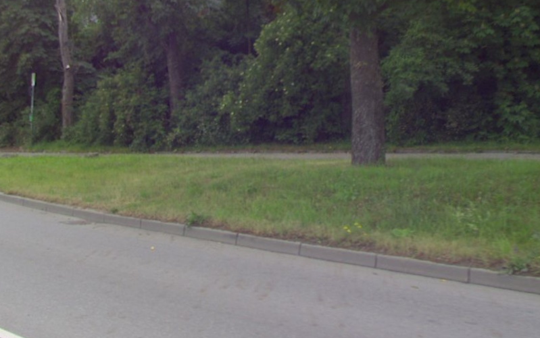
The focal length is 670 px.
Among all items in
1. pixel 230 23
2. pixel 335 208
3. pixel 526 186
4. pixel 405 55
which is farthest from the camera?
pixel 230 23

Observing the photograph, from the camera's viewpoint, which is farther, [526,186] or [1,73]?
[1,73]

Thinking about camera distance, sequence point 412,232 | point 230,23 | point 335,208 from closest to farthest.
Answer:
point 412,232, point 335,208, point 230,23

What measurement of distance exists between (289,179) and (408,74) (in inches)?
409

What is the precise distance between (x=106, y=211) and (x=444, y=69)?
13771 millimetres

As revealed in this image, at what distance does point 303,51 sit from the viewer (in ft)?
71.8

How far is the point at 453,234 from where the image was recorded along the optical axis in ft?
25.4

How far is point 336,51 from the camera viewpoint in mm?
21451

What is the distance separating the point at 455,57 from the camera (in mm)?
20658

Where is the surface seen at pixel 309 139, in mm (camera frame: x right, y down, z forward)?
(1252, -966, 22847)

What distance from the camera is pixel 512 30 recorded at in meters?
21.0

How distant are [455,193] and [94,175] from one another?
9.27 meters

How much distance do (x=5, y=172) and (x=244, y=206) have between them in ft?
32.7

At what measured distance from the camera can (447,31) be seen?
69.5 ft

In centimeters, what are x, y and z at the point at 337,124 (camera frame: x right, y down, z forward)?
(236, -159, 2452)

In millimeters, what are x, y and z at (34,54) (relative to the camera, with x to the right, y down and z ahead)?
(-10541, -4951, 28966)

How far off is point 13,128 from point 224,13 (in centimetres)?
1338

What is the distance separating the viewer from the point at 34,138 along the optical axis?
96.6 ft

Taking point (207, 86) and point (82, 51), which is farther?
point (82, 51)

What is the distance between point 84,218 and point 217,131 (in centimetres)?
1373

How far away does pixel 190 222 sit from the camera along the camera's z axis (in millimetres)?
9383

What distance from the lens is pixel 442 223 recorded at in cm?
825

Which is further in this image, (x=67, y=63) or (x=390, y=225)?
(x=67, y=63)
